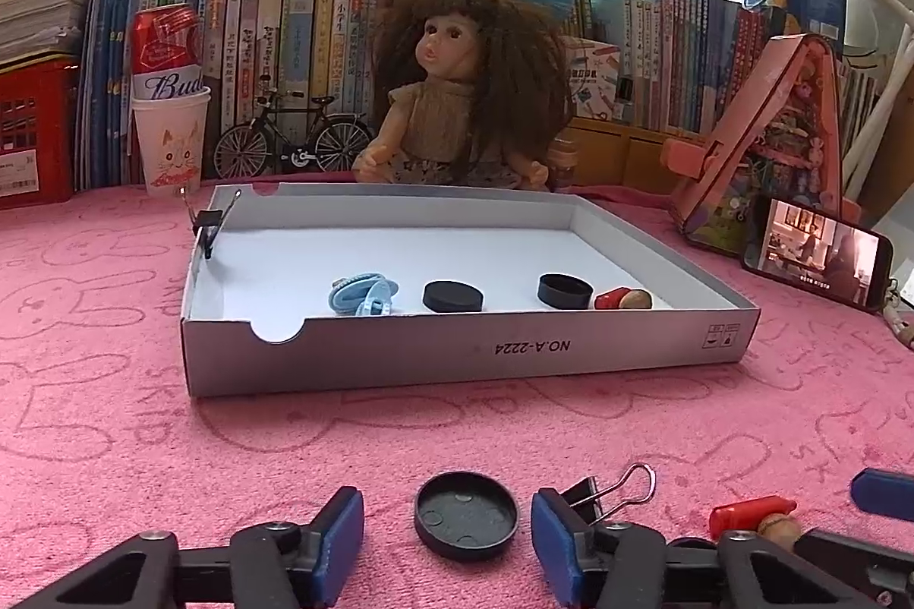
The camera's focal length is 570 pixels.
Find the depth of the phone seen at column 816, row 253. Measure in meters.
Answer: 0.460 m
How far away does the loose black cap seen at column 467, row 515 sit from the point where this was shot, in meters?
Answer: 0.177 m
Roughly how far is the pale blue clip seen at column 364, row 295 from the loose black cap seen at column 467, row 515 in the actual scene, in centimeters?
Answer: 14.7 cm
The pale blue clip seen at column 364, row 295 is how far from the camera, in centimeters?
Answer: 28.8 cm
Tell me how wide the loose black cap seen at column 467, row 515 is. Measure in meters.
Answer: 0.033 m
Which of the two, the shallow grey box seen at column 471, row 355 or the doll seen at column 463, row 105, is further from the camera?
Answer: the doll
